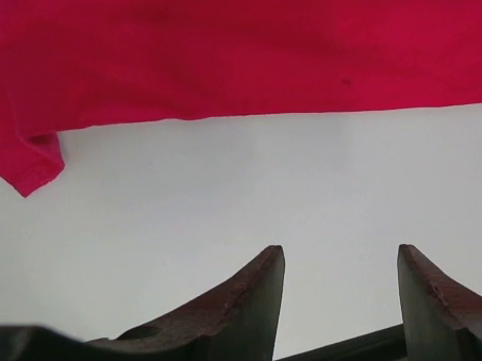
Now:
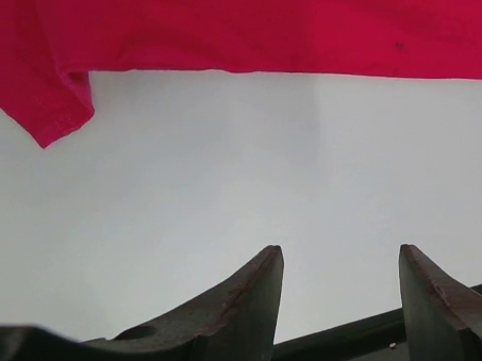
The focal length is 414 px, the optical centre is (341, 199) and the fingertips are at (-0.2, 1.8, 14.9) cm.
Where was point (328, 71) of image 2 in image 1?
[280, 111]
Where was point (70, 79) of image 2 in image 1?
[31, 142]
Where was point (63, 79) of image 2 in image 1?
[24, 143]
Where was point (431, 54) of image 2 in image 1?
[383, 87]
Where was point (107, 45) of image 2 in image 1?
[67, 107]
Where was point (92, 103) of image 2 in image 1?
[61, 157]
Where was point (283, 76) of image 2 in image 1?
[237, 118]
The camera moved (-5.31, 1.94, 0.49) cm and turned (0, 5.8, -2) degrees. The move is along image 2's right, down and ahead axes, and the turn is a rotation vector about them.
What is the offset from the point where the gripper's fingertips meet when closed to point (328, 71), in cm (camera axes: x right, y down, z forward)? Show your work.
In image 1: (280, 111)
Lens distortion: small
With the camera's turn undone = (280, 111) rotated by (0, -5.8, 2) degrees = (240, 106)
Parallax in x = 240 - 328 = -88 px
Pixels from centre = 240 - 341 = -101 px
Depth = (focal length · move right - pixels from centre · move ahead) / parallax = (414 · (-5.31) - (-101) · 0.49) / (-88) = (-2198.34 - (-49.49)) / (-88) = -2148.85 / (-88) = 24.4 cm
Right of the camera = (x - centre x) · depth / focal length = (328 - 341) · 24.4 / 414 = -0.8 cm
Down from the camera = (y - centre y) · depth / focal length = (71 - 199) · 24.4 / 414 = -7.5 cm
From the fingertips = (right, down, depth) - fingertips = (-0.8, -7.5, 24.4) - (-0.2, 1.8, 14.9) = (-0.6, -9.3, 9.5) cm
Would the fingertips close on that exact spot? no
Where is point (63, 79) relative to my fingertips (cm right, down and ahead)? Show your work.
In image 1: (24, 143)
Lens distortion: small
With the camera's turn undone = (24, 143) rotated by (0, -5.8, 2) degrees = (-46, 125)
Parallax in x = -46 - 63 = -109 px
Pixels from centre = -46 - 341 = -387 px
Depth = (focal length · move right - pixels from centre · move ahead) / parallax = (414 · (-5.31) - (-387) · 0.49) / (-109) = (-2198.34 - (-189.63)) / (-109) = -2008.71 / (-109) = 18.4 cm
Right of the camera = (x - centre x) · depth / focal length = (63 - 341) · 18.4 / 414 = -12.4 cm
Down from the camera = (y - centre y) · depth / focal length = (79 - 199) · 18.4 / 414 = -5.3 cm
From the fingertips = (right, down, depth) - fingertips = (-12.4, -5.3, 18.4) - (-0.2, 1.8, 14.9) = (-12.2, -7.1, 3.5) cm
Would the fingertips close on that exact spot? no
